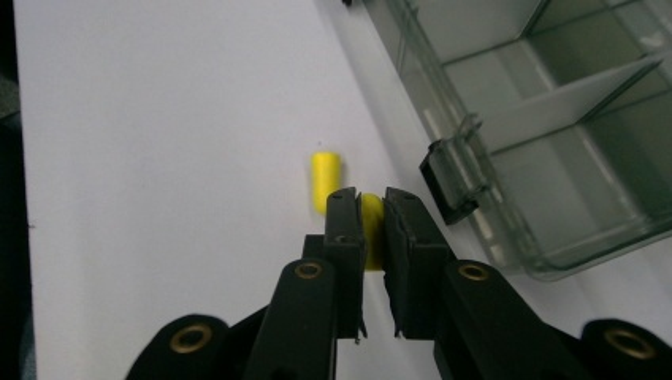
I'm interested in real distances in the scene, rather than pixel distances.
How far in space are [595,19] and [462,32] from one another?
1.76 inches

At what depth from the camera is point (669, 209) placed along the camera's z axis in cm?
12.0

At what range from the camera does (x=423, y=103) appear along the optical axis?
0.136 metres

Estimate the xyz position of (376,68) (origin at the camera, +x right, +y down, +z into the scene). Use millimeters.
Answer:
(20, -58, 162)

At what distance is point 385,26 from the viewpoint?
15.3 centimetres

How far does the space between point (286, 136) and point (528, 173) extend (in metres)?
0.104

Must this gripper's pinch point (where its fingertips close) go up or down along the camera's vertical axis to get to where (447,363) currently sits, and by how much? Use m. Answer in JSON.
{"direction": "down", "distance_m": 0.026}

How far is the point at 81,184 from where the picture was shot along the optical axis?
15.4 centimetres

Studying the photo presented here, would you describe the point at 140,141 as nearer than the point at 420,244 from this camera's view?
No

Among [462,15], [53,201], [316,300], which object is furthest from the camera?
[53,201]

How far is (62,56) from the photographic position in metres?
0.175

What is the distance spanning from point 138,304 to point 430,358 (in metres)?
0.115

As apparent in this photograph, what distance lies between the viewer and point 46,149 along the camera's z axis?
160 mm

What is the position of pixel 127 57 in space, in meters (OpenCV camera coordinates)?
(-0.105, -0.067, 0.173)

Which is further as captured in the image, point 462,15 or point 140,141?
point 140,141

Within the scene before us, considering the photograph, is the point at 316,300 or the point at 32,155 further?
the point at 32,155

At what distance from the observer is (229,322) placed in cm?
13.2

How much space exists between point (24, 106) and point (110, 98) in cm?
4.4

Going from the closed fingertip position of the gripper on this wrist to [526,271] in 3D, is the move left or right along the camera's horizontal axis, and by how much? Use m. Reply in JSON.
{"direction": "right", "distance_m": 0.047}

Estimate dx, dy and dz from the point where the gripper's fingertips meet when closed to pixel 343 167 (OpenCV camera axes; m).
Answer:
(-0.005, -0.019, 0.036)

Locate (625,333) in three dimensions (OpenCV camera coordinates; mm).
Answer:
(45, 22, 52)

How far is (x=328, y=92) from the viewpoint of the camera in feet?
0.523

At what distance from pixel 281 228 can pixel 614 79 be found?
5.05 inches

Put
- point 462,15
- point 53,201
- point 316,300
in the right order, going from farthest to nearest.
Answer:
point 53,201 > point 462,15 > point 316,300

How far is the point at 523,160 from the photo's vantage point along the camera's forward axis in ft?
0.468

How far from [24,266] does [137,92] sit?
12.9 centimetres

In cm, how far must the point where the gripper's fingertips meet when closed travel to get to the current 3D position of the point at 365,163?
4.1
